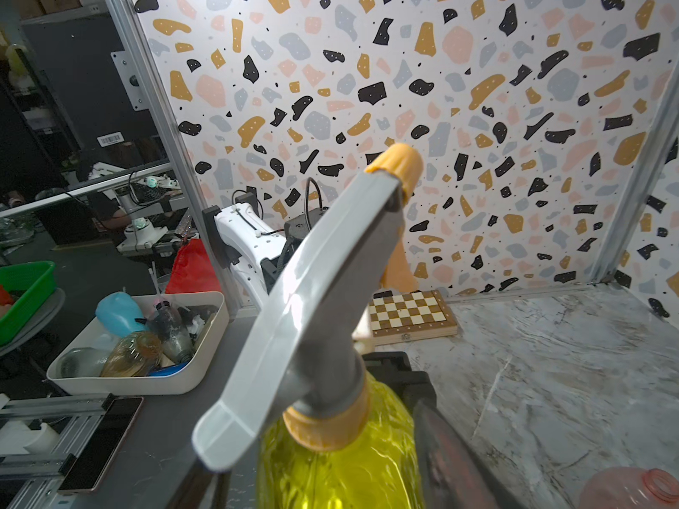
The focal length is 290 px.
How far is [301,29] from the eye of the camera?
0.539 m

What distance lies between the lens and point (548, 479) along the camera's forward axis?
17.74 inches

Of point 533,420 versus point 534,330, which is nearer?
point 533,420

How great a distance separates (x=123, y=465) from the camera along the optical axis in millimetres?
511

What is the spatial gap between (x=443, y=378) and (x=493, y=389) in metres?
0.090

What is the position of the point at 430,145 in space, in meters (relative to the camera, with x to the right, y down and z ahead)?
(0.203, -0.229, 0.652)

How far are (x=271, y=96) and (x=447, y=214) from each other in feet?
1.602

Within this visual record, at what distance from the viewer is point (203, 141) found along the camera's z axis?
62.1 cm

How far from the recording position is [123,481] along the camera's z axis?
0.489 metres

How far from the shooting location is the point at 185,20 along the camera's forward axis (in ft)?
1.694

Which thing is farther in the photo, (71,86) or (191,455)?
(71,86)

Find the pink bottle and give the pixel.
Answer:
[629,490]

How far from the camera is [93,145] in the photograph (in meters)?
0.648

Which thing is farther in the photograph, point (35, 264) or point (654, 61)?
point (35, 264)

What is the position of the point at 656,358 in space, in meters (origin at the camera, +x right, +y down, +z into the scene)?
(0.616, 0.188, 0.589)

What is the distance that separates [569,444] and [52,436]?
97.5cm

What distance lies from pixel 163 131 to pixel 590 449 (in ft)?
3.100

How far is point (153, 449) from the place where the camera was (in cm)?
52.8
